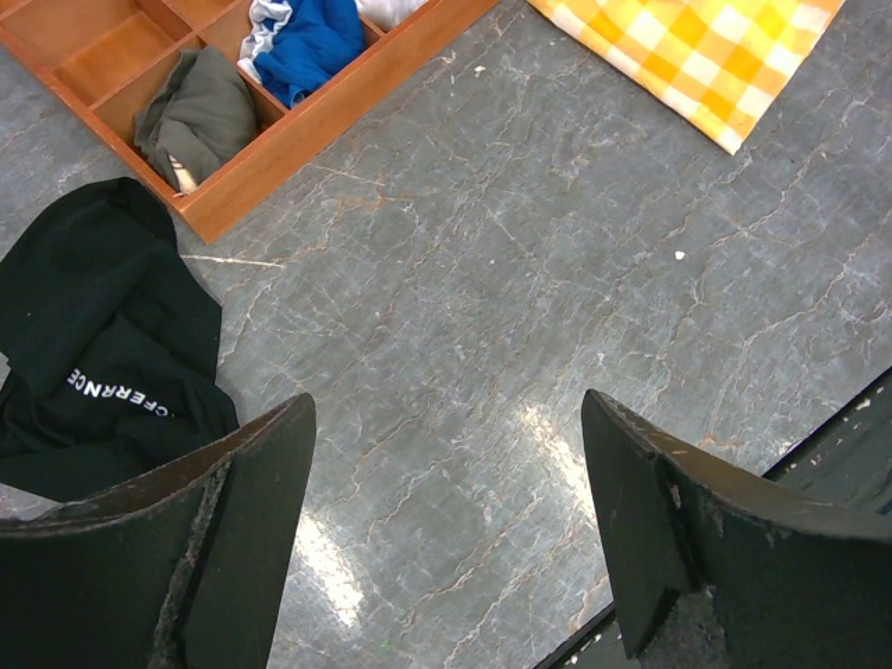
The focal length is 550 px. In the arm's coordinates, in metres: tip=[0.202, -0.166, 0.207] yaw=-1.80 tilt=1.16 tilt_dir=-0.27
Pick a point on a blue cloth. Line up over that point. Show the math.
Blue cloth: at (321, 41)
Going straight down, the gripper lands at: (423, 455)
Offset right in the image: about -0.069 m
Offset up in the image: about 0.253 m
Image right, in the arm's axes = (cos(yaw), sin(yaw)) = (cos(-1.80), sin(-1.80)) = (-0.227, -0.974)
Image up, in the arm's axes = (-sin(yaw), cos(yaw)) = (0.974, -0.227)
Move = offset right * image right + offset up * image up = -0.069 * (-0.227, -0.974) + 0.253 * (0.974, -0.227) = (0.262, 0.010) m
Target = tip + move = (0.202, -0.166) + (0.262, 0.010) = (0.464, -0.156) m
Distance to move = sqrt(0.262^2 + 0.010^2) = 0.262 m
Lined up already (within 0.02 m)? 0.262 >= 0.02, so no
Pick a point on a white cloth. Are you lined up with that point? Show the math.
White cloth: at (273, 21)
Going straight down, the gripper lands at: (423, 455)
Offset right in the image: about -0.102 m
Offset up in the image: about 0.275 m
Image right, in the arm's axes = (cos(yaw), sin(yaw)) = (cos(-1.80), sin(-1.80)) = (-0.227, -0.974)
Image up, in the arm's axes = (-sin(yaw), cos(yaw)) = (0.974, -0.227)
Move = offset right * image right + offset up * image up = -0.102 * (-0.227, -0.974) + 0.275 * (0.974, -0.227) = (0.291, 0.037) m
Target = tip + move = (0.202, -0.166) + (0.291, 0.037) = (0.493, -0.129) m
Distance to move = sqrt(0.291^2 + 0.037^2) = 0.293 m
Lined up (within 0.02 m)? 0.293 >= 0.02, so no
